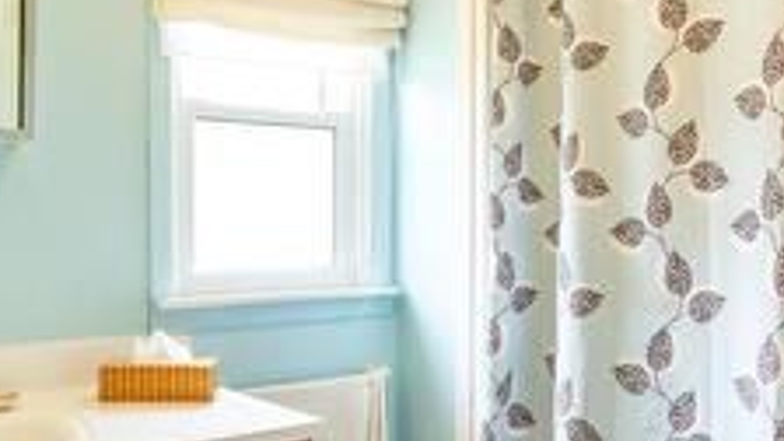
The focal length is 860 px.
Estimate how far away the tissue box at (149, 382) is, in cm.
173.2
